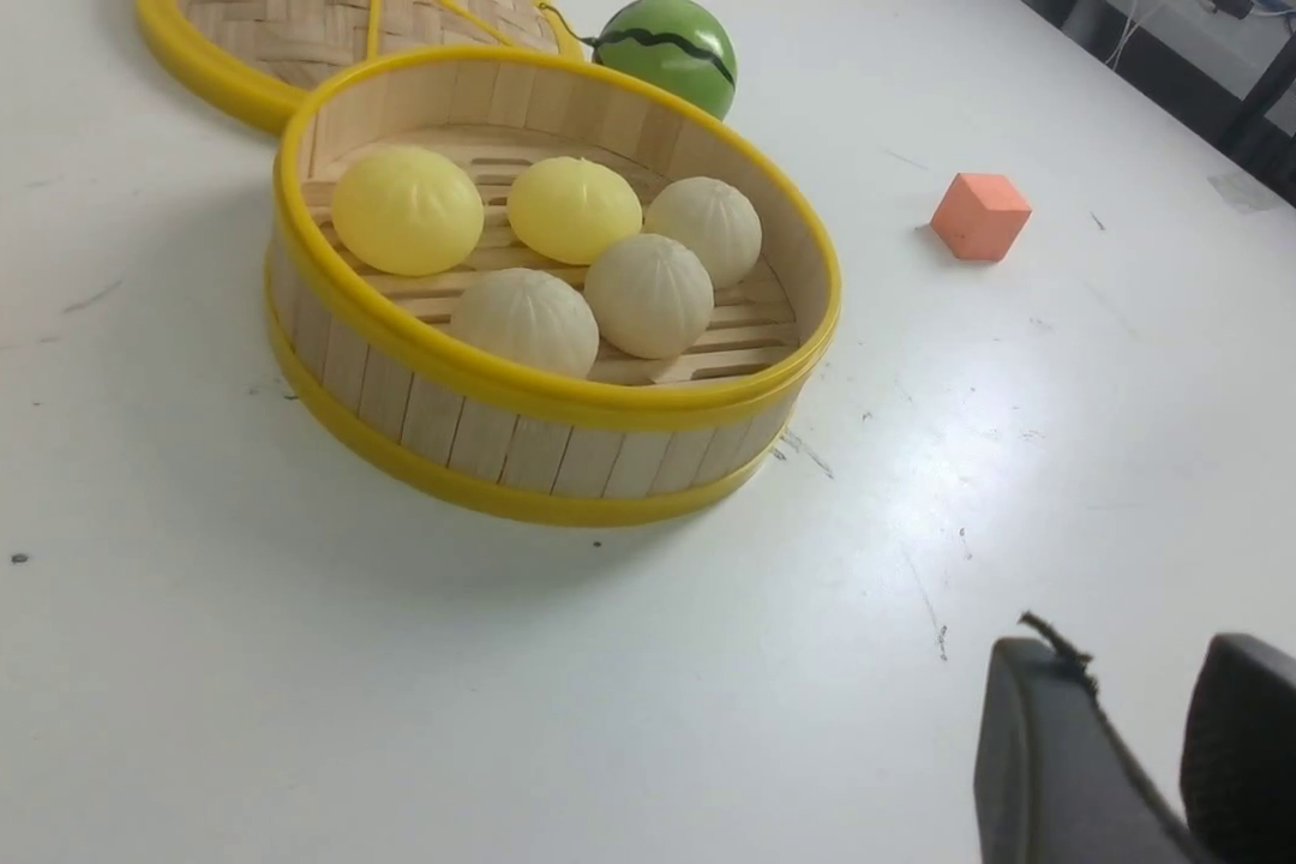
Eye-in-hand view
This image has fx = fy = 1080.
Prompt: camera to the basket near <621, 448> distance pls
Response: Around 37.0 centimetres

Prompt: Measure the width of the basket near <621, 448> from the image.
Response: Around 19.6 centimetres

